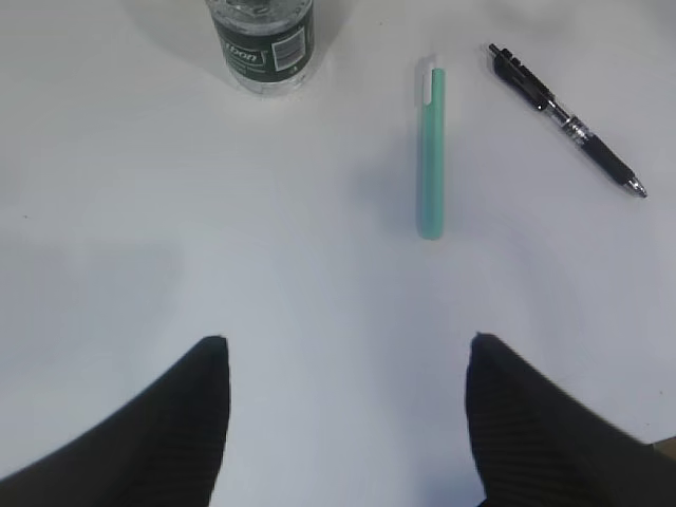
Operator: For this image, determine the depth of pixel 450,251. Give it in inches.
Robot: 13.6 inches
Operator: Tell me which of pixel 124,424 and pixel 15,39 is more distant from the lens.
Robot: Pixel 15,39
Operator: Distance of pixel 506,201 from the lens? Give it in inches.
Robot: 13.9 inches
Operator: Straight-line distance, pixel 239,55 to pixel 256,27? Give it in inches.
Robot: 1.4 inches
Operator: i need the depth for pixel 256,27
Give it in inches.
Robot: 10.8 inches
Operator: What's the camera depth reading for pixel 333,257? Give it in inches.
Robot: 13.4 inches
